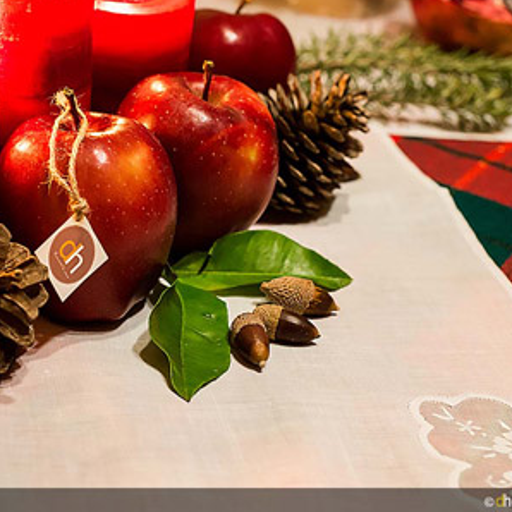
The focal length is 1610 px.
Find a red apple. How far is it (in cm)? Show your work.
Pixel: (110, 200)
Opposite edges: (43, 117), (143, 296)
Size in the image = sqrt((143 - 43)^2 + (296 - 117)^2) = 205 px
Real size ≈ 8.8 cm
Depth = focal length * real size / size in the image = 1610 * 8.8 / 205 = 69.1 cm
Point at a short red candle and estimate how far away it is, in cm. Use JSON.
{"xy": [21, 30], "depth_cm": 71.1}
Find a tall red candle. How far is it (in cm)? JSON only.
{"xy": [136, 26], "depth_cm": 77.0}
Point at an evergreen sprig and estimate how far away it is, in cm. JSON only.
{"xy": [432, 76], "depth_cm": 101.0}
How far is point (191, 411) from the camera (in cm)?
65.5
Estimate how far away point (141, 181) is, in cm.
68.7
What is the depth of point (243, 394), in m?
0.670
